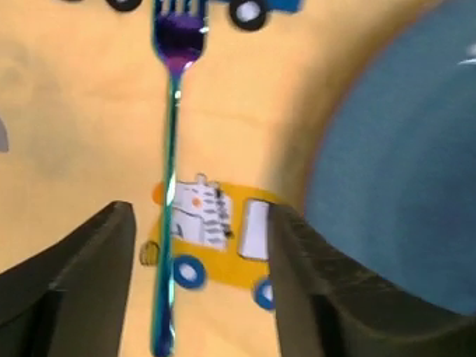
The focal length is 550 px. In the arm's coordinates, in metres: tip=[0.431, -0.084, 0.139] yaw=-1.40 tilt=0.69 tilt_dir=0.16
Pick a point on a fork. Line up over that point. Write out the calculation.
Fork: pixel (178, 27)
Going straight down, the gripper lands at: (203, 145)
Offset right in the picture ~ -0.010 m
Offset up in the picture ~ 0.052 m
Picture right, in the arm's axes = (cos(yaw), sin(yaw)) = (cos(-1.40), sin(-1.40)) = (0.170, -0.985)
Picture up, in the arm's axes = (-sin(yaw), cos(yaw)) = (0.985, 0.170)
Move = offset right * picture right + offset up * picture up = -0.010 * (0.170, -0.985) + 0.052 * (0.985, 0.170) = (0.050, 0.019) m
Goal = tip + move = (0.431, -0.084) + (0.050, 0.019) = (0.481, -0.065) m
Length of the move = sqrt(0.050**2 + 0.019**2) = 0.053 m
Lined up before moving (within 0.02 m)? 0.053 >= 0.02, so no
